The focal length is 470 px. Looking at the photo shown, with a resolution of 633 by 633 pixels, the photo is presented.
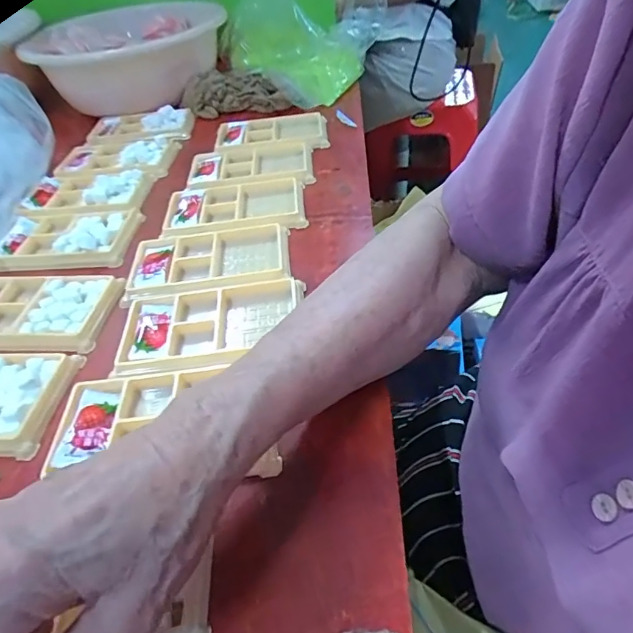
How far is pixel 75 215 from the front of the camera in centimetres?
46.2

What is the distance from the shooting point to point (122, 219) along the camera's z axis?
1.473 feet

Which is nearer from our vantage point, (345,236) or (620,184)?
(620,184)

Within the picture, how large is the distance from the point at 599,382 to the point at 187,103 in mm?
608

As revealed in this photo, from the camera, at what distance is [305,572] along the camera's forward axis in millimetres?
225

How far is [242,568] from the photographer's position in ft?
0.747

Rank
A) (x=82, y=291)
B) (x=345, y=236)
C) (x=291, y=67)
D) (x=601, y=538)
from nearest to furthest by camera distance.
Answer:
1. (x=601, y=538)
2. (x=82, y=291)
3. (x=345, y=236)
4. (x=291, y=67)

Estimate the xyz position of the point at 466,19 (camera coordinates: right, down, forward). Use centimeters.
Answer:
(34.7, -68.6, 108.7)

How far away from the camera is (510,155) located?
0.236m

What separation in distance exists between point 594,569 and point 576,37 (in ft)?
0.778

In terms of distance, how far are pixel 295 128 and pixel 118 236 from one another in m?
0.263

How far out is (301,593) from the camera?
219 mm

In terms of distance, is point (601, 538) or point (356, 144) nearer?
point (601, 538)

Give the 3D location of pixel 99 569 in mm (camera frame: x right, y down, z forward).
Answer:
(-74, 86, 159)

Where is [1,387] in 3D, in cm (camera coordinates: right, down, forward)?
(-20.9, 4.7, 31.1)

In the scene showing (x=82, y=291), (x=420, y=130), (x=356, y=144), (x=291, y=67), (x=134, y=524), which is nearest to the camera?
(x=134, y=524)

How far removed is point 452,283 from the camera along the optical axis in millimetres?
285

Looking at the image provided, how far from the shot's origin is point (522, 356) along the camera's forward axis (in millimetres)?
256

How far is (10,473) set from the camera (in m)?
0.280

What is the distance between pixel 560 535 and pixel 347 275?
0.174 m

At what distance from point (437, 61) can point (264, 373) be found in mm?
1120

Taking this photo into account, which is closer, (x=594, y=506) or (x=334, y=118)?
(x=594, y=506)

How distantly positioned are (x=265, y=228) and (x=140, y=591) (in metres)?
0.314
